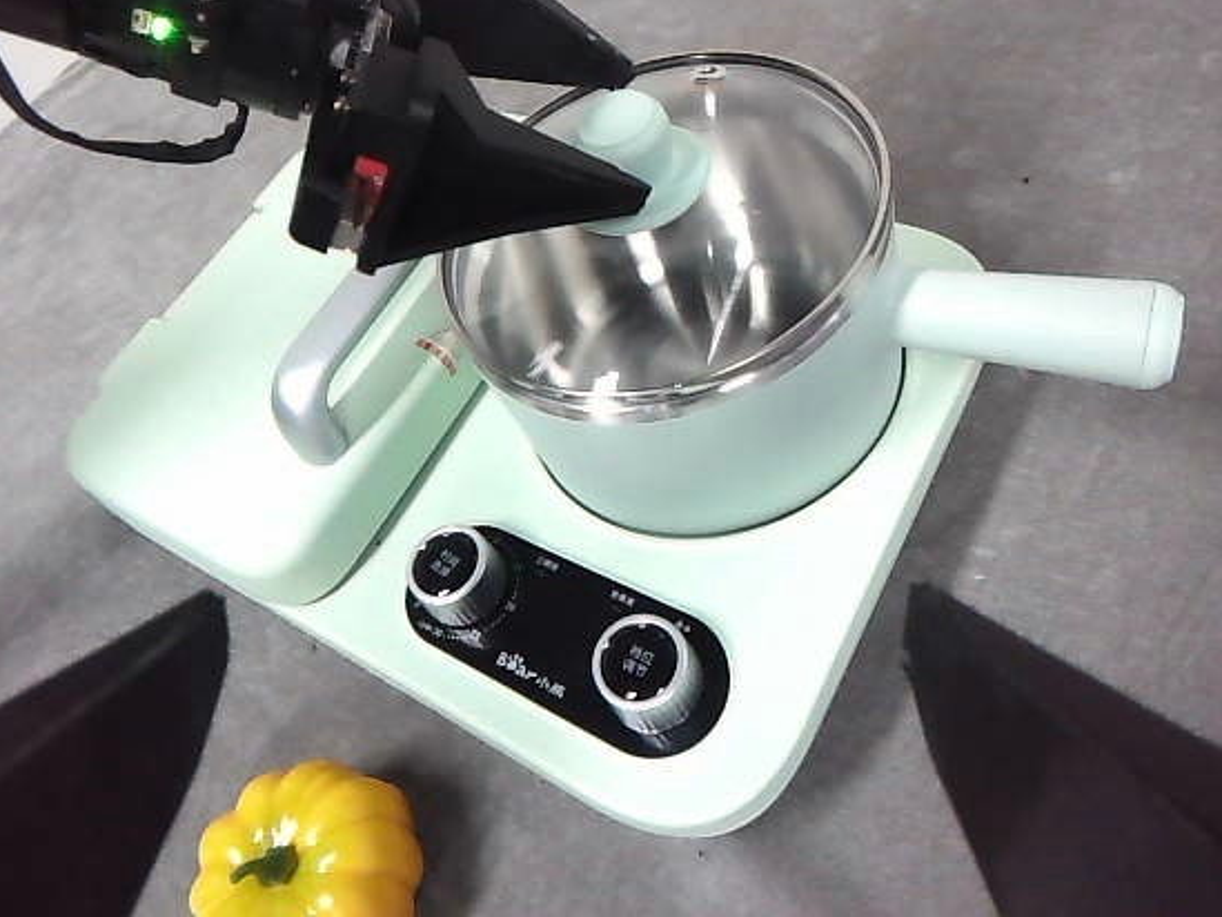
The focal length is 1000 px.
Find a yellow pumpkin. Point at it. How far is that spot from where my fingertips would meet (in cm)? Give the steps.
Where the fingertips would meet: at (573, 621), depth ≈ 12.3 cm
Yellow pumpkin: at (317, 840), depth ≈ 35.1 cm
Ahead = object depth − fingertip depth = 35.1 − 12.3 = 22.8 cm
Right of the fingertips ≈ -8.7 cm
Down from the fingertips ≈ 13.0 cm
Straight-line distance = √(ahead² + right² + down²) = √(22.8² + (-8.7)² + 13.0²) = 27.7 cm
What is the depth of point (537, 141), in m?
0.282
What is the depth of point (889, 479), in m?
0.355
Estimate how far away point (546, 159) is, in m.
0.279
